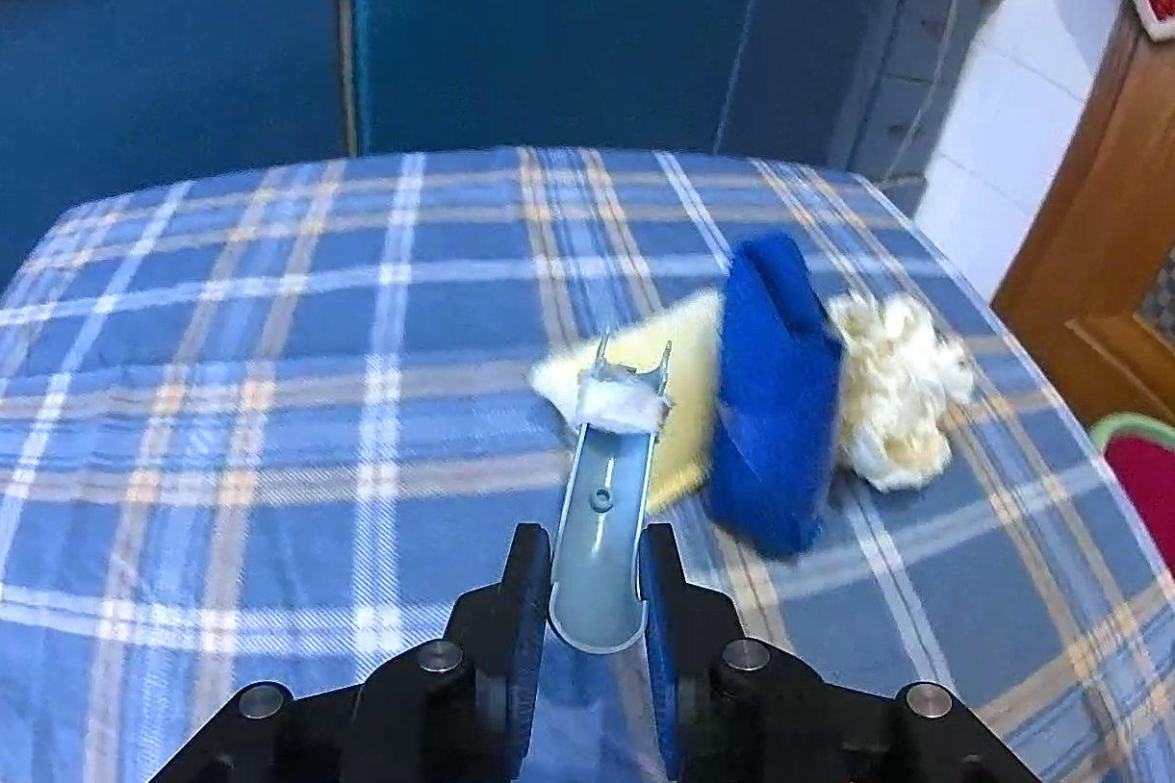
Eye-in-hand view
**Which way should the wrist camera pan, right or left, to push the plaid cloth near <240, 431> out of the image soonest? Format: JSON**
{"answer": "right"}

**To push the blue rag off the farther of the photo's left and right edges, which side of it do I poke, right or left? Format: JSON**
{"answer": "right"}

